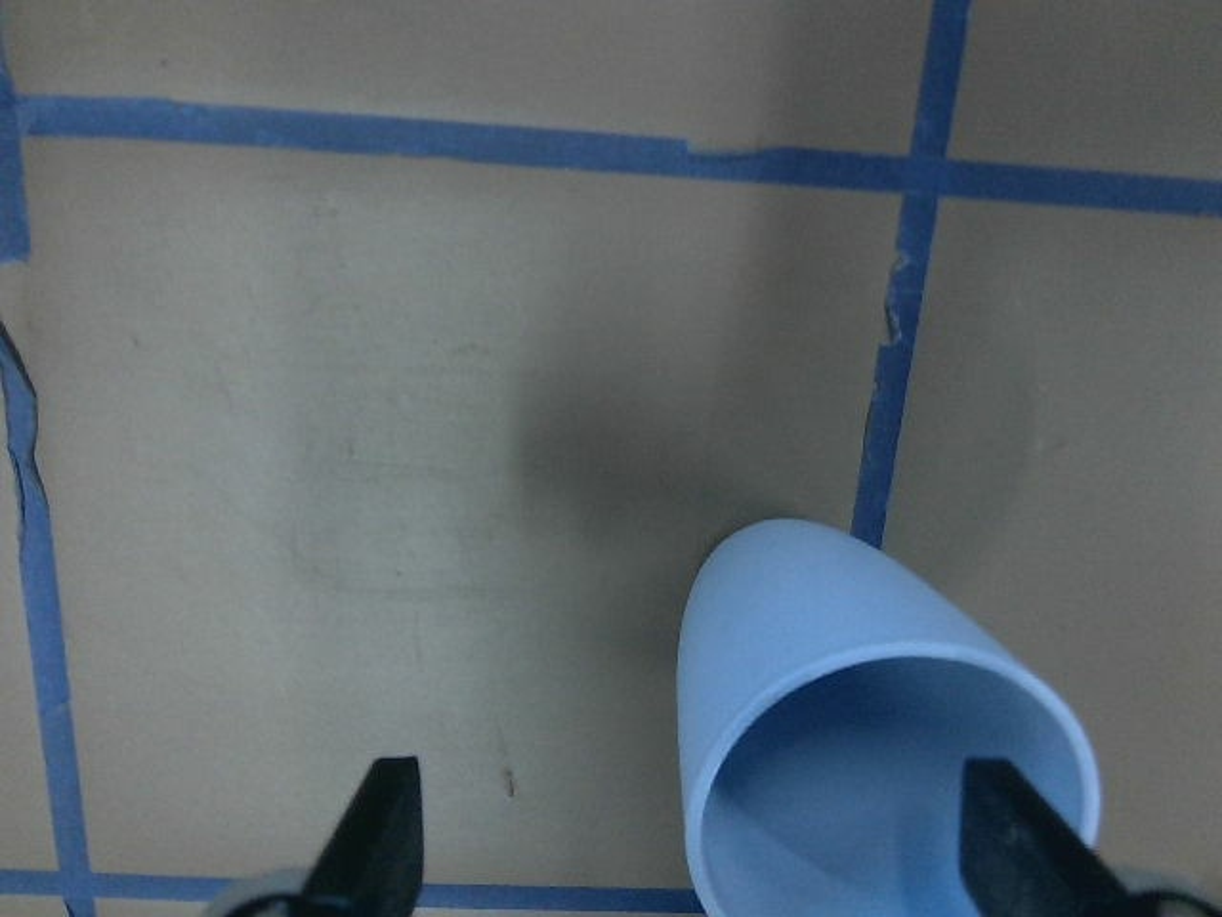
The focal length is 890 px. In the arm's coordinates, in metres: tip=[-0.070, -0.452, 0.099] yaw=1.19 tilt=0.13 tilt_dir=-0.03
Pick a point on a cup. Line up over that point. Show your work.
Cup: at (791, 788)
Where the gripper would land: (643, 571)
Error right in the image ≈ 0.034 m
Error up in the image ≈ -0.044 m
Image right, in the arm's axes = (cos(yaw), sin(yaw)) = (cos(1.19), sin(1.19)) = (0.372, 0.928)
Image up, in the arm's axes = (-sin(yaw), cos(yaw)) = (-0.928, 0.372)
Move = error right × image right + error up × image up = 0.034 × (0.372, 0.928) + (-0.044) × (-0.928, 0.372) = (0.053, 0.015) m
New position = tip + move = (-0.070, -0.452) + (0.053, 0.015) = (-0.017, -0.437) m
Length of the move = √(0.053² + 0.015²) = 0.055 m
Already lined up (within 0.02 m)? 0.055 ≥ 0.02, so no
